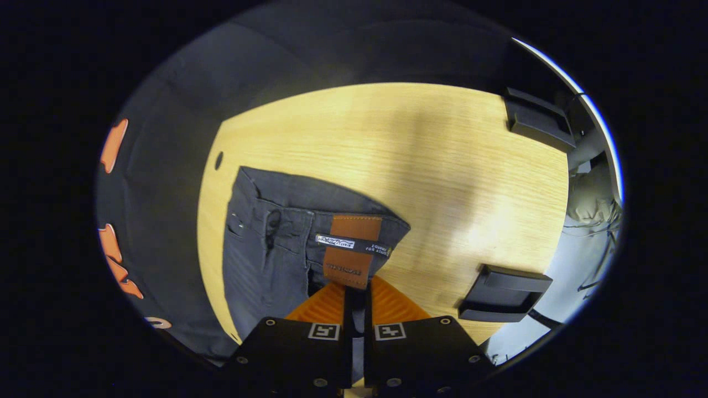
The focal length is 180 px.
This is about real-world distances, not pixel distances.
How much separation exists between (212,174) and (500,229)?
1.987ft

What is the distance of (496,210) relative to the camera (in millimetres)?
121

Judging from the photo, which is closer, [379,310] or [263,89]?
[379,310]

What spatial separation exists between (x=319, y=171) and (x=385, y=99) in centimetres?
13.3

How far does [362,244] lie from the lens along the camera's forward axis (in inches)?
4.78

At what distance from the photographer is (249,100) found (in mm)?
431

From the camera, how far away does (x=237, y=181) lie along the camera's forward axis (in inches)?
11.07

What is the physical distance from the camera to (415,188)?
158mm

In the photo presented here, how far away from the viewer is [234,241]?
265mm

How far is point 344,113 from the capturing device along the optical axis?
0.669 ft

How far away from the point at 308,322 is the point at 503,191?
0.185 m

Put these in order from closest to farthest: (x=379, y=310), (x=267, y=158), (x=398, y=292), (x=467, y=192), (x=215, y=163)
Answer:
1. (x=379, y=310)
2. (x=398, y=292)
3. (x=467, y=192)
4. (x=267, y=158)
5. (x=215, y=163)

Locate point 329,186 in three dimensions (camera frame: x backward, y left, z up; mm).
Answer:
(-181, 27, 20)

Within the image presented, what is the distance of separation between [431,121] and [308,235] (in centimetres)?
18.3

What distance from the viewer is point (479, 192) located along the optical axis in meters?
0.131

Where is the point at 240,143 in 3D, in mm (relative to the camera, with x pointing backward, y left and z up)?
(-314, 255, 152)

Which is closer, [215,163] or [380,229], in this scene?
[380,229]
